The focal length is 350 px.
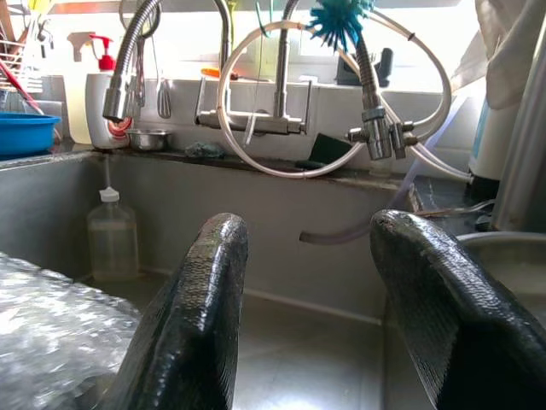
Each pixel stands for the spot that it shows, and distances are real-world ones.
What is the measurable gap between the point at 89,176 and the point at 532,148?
2.011 feet

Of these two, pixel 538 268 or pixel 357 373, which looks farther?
pixel 357 373

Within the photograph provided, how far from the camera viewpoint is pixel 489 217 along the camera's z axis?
1.002ft

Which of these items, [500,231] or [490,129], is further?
[490,129]

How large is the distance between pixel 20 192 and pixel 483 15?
24.72 inches

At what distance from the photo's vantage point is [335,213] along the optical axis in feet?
1.660

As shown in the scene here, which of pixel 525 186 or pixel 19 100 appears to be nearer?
pixel 525 186

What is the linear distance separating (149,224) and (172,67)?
0.289m

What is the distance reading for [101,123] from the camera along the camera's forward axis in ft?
1.955

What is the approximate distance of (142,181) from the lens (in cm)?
60.4

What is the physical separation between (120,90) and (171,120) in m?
0.233

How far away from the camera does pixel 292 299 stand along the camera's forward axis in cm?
55.8

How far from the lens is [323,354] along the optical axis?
458mm

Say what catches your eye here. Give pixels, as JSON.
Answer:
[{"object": "bubble wrap", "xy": [48, 319]}]

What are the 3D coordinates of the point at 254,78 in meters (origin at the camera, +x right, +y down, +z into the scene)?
(-0.030, -0.191, 0.554)

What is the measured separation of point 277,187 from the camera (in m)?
0.525

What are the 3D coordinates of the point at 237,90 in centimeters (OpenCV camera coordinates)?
(-5.8, -17.4, 56.3)

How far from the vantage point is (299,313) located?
1.761 feet
